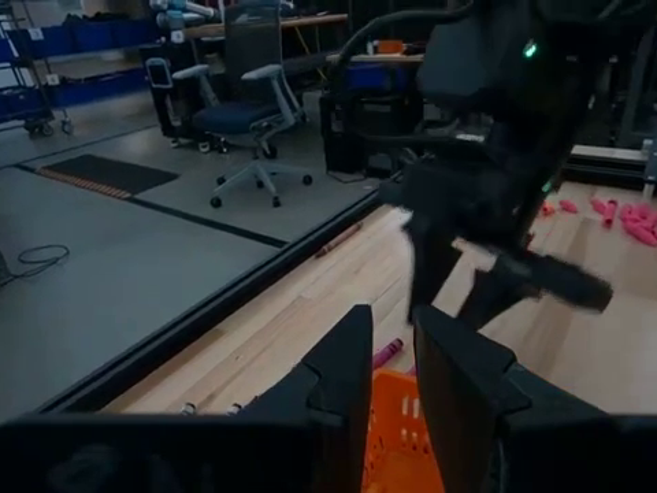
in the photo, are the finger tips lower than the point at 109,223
Yes.
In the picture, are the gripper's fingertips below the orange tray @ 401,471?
No.
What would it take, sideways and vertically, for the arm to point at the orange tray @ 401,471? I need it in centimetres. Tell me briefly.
That's 1.5 centimetres right and 16.1 centimetres down.
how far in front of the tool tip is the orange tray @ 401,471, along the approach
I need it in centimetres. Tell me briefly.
The orange tray @ 401,471: 10.8 centimetres.
